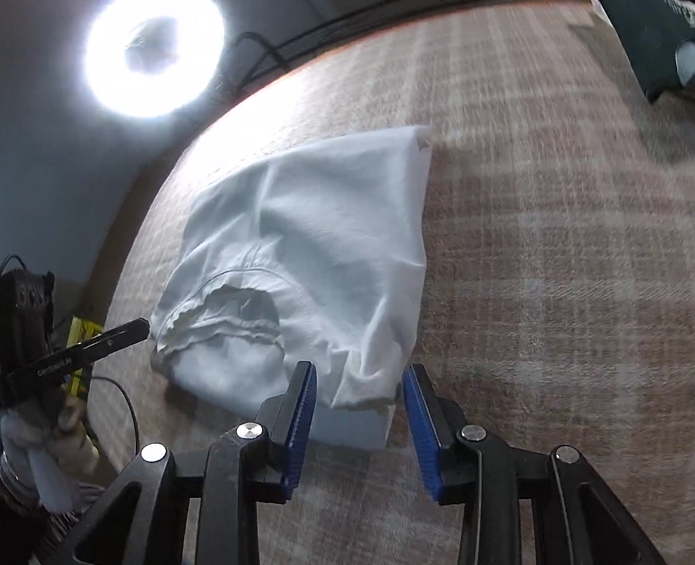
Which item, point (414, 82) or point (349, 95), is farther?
point (349, 95)

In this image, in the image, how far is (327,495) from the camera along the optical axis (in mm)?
147

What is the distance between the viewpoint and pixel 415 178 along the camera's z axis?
173 millimetres

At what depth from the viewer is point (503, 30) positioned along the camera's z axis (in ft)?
0.742

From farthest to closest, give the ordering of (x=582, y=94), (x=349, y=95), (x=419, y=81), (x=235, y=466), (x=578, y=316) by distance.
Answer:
1. (x=349, y=95)
2. (x=419, y=81)
3. (x=582, y=94)
4. (x=578, y=316)
5. (x=235, y=466)

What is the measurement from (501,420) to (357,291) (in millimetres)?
88

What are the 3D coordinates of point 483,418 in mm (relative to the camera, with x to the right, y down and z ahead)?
(60, 60, 125)

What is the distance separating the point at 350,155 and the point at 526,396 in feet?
0.538

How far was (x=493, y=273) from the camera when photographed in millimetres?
151

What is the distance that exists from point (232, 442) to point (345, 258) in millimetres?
103

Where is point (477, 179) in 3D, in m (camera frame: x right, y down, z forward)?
(0.080, -0.063, 0.179)

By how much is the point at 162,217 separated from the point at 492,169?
1.656 feet

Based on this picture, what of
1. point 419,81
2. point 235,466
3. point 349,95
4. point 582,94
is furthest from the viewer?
point 349,95

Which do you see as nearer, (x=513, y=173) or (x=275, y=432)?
(x=275, y=432)

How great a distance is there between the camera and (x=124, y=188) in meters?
2.178

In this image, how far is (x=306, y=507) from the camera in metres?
0.150

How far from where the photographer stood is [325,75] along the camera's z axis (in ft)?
1.206

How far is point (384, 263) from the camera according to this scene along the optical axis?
14.5 cm

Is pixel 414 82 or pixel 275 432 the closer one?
pixel 275 432

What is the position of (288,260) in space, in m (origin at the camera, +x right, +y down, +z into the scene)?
(-0.034, -0.012, 0.183)

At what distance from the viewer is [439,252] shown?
0.576 feet

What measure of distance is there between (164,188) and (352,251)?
590 millimetres

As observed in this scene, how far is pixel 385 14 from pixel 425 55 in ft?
2.230
